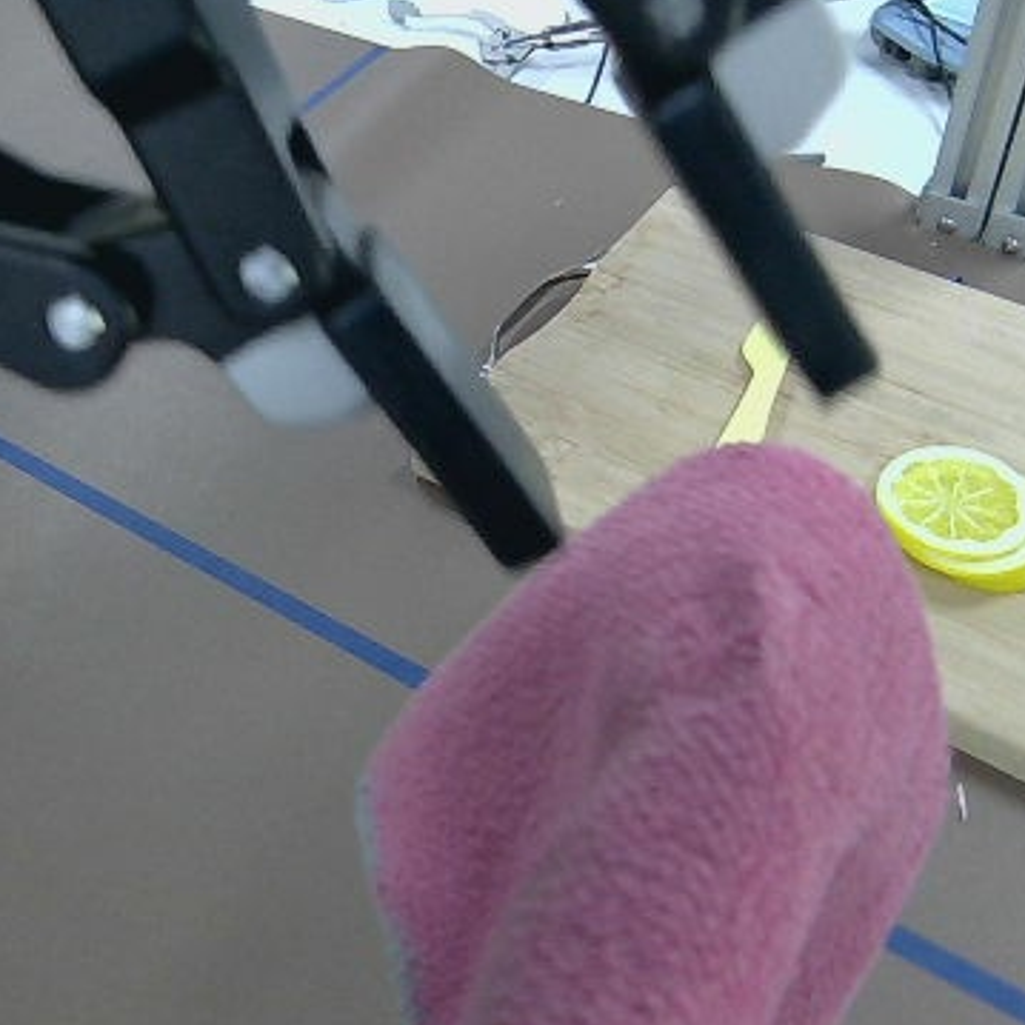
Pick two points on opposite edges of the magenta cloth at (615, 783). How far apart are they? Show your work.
True span ≈ 8.5 cm
Opposite edges: (364, 783), (946, 783)
Apparent span = 946 - 364 = 582 px
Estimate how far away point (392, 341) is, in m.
0.132
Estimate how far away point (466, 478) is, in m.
0.141
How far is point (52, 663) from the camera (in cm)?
53.3
